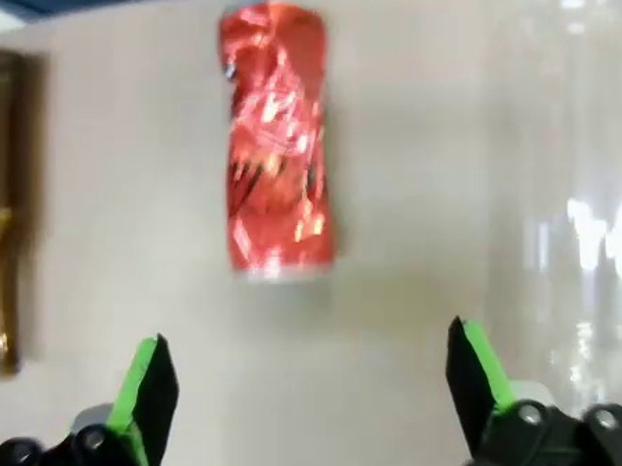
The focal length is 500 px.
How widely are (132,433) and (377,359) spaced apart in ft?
0.570

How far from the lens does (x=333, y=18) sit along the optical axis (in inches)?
10.18

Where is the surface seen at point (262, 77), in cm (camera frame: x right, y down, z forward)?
(-2.1, -6.9, 21.8)

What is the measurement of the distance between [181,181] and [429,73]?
0.146 meters

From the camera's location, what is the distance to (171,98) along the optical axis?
10.72 inches

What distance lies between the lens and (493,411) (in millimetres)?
117

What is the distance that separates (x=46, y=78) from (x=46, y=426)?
23.2 cm

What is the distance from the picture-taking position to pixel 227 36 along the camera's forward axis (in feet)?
0.716

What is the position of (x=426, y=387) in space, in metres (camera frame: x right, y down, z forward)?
(0.063, 0.084, 0.265)

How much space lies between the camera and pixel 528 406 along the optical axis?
0.111 metres

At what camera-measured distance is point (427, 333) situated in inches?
10.37

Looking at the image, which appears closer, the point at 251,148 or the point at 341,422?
the point at 251,148

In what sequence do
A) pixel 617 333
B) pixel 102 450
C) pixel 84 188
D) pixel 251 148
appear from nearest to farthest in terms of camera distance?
pixel 102 450, pixel 251 148, pixel 617 333, pixel 84 188

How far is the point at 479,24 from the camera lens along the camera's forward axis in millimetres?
249

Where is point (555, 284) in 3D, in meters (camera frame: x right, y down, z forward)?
(0.132, 0.028, 0.253)

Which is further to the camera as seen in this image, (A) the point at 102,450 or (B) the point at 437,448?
(B) the point at 437,448

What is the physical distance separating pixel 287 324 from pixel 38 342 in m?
0.168

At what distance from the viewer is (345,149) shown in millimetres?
262

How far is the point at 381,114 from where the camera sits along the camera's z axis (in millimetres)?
259

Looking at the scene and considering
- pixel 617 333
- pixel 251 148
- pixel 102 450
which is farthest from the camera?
pixel 617 333

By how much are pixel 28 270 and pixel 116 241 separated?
0.071 metres

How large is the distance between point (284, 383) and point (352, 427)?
0.046 metres
